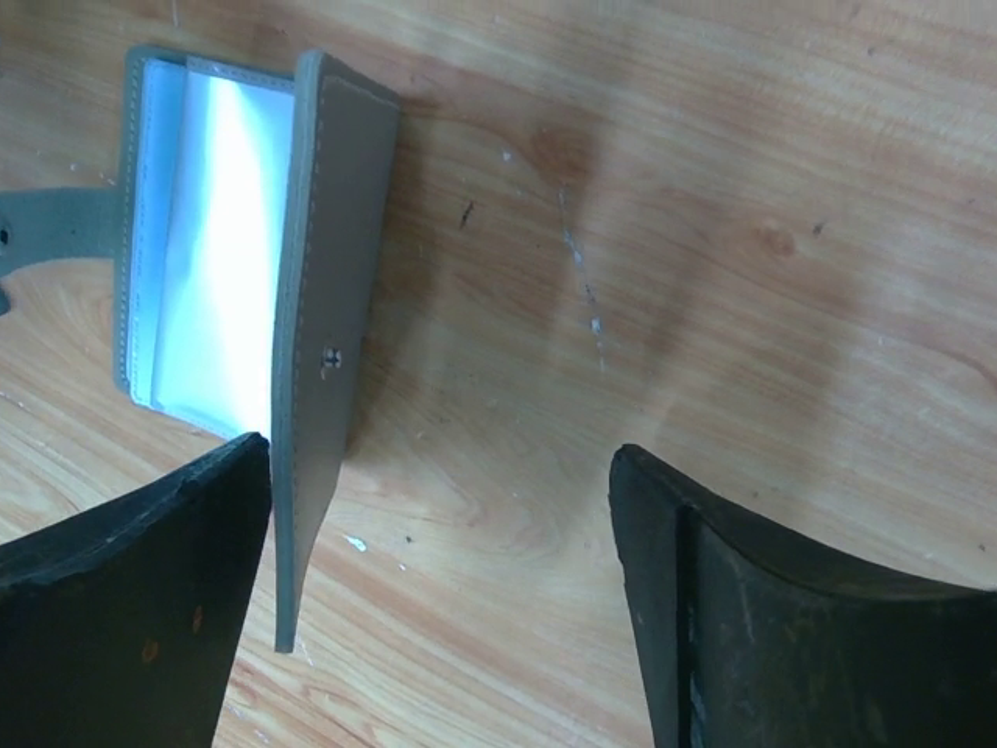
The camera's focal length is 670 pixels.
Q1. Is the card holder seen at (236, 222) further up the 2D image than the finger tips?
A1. yes

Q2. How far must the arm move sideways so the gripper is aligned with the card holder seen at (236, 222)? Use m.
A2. 0.051 left

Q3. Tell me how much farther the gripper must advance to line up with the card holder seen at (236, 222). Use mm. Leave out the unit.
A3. 52

